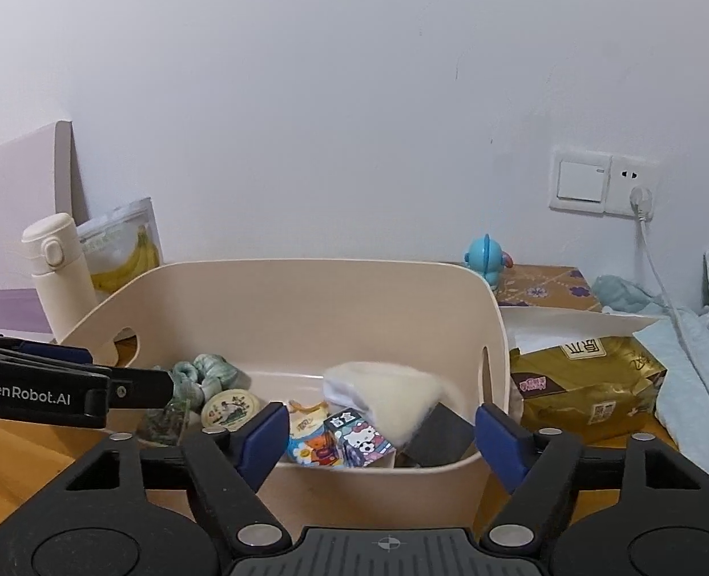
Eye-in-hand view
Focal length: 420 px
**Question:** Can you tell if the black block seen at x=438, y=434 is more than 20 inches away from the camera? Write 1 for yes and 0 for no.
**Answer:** 0

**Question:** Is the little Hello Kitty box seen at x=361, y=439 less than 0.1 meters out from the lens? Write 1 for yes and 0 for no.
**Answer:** 0

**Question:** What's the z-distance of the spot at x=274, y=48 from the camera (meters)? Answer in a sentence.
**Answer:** Relative to the camera, the spot at x=274, y=48 sits at a depth of 0.52 meters.

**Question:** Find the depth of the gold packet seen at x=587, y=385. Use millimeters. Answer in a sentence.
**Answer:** The gold packet seen at x=587, y=385 has a depth from the camera of 261 millimeters.

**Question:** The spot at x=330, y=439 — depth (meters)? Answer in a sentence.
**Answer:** The spot at x=330, y=439 appears at a camera distance of 0.28 meters.

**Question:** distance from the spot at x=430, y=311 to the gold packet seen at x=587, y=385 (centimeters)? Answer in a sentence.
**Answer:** The spot at x=430, y=311 and the gold packet seen at x=587, y=385 sit about 13 centimeters from each other.

